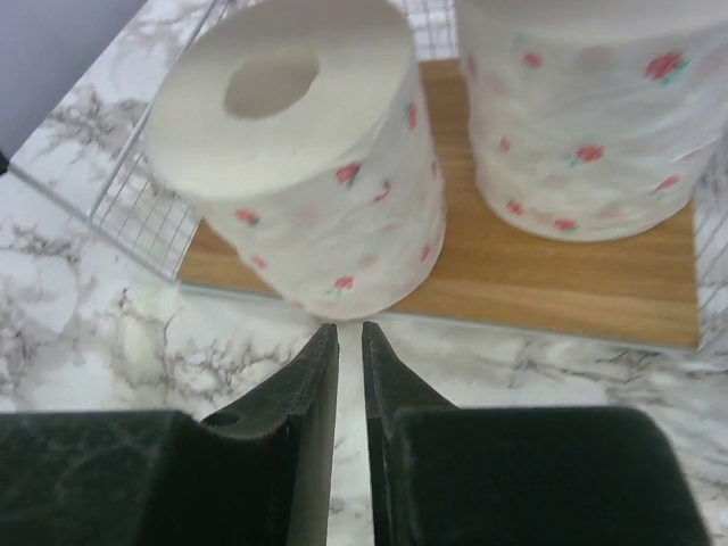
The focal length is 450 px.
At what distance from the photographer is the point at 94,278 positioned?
1.090 ft

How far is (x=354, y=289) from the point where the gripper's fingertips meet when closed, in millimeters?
62

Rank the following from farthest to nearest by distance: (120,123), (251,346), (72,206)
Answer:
(120,123)
(72,206)
(251,346)

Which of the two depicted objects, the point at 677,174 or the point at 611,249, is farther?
the point at 611,249

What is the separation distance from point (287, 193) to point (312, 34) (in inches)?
2.84

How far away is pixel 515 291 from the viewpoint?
225 mm

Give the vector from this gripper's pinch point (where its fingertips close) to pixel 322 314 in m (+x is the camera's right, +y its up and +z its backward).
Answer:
(-0.018, -0.001, -0.091)

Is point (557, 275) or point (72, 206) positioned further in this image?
point (72, 206)

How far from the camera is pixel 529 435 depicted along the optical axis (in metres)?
0.032

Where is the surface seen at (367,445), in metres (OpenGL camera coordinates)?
(0.000, -0.016, -0.042)

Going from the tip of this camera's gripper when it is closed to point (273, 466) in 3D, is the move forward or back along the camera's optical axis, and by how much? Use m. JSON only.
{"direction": "back", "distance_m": 0.099}

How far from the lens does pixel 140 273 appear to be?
1.053 feet

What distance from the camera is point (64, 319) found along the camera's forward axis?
32.2cm

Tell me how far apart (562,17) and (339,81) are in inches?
2.96

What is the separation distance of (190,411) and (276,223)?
0.158 m

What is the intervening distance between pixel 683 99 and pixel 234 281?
235 mm

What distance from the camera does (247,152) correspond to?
0.154m

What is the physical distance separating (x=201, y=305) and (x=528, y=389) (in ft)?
0.672

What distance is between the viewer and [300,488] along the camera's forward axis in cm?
6.7

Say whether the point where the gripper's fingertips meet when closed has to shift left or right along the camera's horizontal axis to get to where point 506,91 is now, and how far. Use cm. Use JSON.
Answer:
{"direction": "right", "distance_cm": 5.8}

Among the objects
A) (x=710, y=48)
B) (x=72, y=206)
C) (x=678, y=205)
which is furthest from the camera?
(x=72, y=206)

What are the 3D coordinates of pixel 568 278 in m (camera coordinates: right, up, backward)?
(0.100, -0.001, -0.221)

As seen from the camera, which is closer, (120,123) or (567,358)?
(567,358)

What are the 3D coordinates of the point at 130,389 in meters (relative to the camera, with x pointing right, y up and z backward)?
(-0.149, -0.072, -0.279)

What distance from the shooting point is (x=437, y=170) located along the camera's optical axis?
0.215 meters

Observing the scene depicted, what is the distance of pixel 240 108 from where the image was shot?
0.565ft
